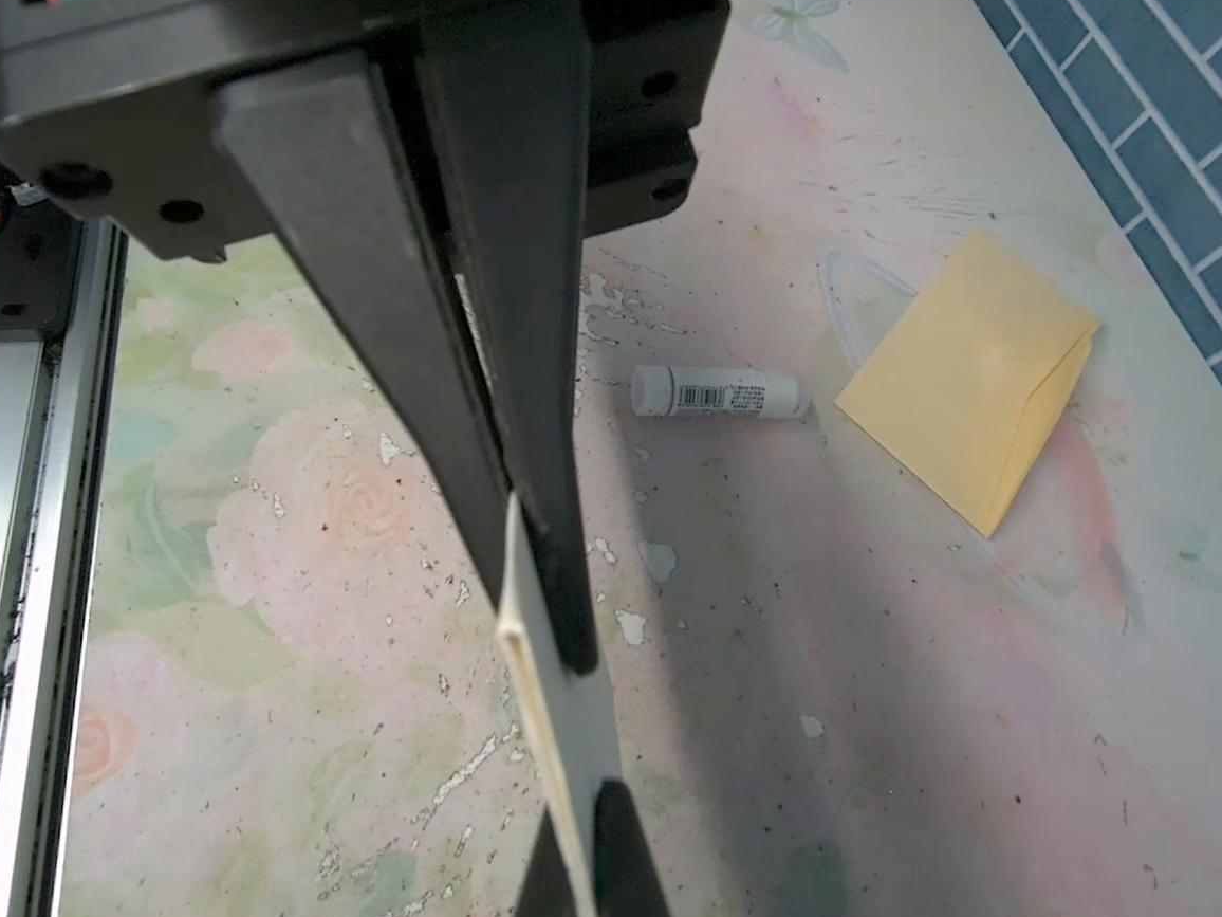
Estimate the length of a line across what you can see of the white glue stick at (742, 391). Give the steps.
True size ≈ 9.9 cm
Opposite edges: (631, 390), (804, 392)
Apparent size = √((804 - 631)² + (392 - 390)²) = 173 px
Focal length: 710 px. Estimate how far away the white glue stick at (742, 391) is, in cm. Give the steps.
Depth = focal length × true size / apparent size = 710 × 9.9 / 173 = 40.6 cm
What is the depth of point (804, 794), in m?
0.322
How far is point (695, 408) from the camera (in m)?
0.388
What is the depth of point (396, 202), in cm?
8.4
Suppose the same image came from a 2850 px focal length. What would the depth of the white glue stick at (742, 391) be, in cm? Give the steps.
Depth = focal length × true size / apparent size = 2850 × 9.9 / 173 = 163.1 cm
